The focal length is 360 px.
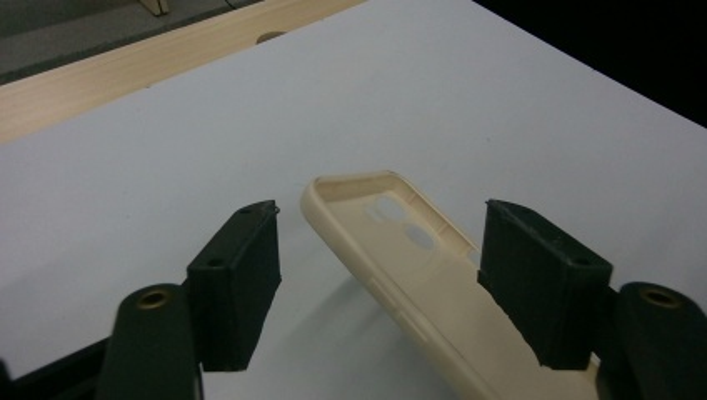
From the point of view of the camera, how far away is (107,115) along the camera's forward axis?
0.943ft

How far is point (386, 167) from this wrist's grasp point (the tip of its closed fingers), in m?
0.184

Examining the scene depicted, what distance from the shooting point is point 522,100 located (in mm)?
364

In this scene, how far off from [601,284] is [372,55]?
35.3cm

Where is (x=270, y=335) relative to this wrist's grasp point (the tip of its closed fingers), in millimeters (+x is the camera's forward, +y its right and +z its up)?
(95, -57, -71)

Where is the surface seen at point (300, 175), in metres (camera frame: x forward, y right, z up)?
(0.277, -0.040, 0.019)

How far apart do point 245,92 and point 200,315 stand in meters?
0.288

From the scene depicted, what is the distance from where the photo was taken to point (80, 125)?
0.913 ft

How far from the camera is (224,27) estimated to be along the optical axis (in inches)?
16.16

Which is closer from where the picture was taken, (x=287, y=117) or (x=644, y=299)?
(x=644, y=299)

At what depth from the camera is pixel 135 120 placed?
0.946 feet

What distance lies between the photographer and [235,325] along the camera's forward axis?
0.070 metres

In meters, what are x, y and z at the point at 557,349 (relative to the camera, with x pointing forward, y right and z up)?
(0.073, 0.042, -0.030)

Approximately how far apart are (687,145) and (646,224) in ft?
0.417

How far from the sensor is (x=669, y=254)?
0.921ft

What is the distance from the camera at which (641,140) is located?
1.142 feet

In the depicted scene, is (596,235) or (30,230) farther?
(596,235)

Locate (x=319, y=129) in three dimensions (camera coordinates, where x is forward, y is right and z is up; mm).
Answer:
(309, -29, 61)

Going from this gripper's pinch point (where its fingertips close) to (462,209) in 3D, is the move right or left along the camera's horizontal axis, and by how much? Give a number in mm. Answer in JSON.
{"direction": "right", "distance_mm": 75}

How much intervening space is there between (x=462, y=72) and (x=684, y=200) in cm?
22.9

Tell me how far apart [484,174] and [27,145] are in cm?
35.0

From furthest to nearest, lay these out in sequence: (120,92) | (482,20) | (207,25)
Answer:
(482,20), (207,25), (120,92)

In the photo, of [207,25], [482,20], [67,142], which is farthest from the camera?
[482,20]

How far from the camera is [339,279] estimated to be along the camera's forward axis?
0.233m

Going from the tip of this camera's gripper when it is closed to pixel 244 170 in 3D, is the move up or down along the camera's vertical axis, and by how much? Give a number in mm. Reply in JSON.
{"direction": "up", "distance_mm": 30}

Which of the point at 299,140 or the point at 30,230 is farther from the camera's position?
the point at 299,140

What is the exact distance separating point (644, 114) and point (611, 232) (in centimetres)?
17.4
